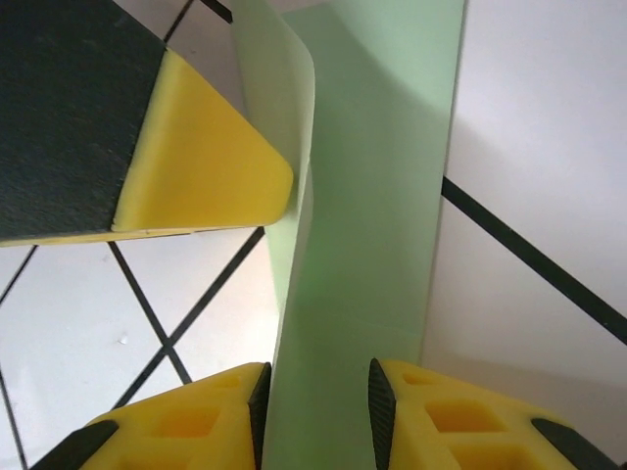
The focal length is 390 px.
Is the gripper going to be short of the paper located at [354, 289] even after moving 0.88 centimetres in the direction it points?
yes
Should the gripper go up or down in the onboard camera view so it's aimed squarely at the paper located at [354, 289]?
up
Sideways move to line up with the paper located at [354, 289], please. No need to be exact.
1 centimetre to the right
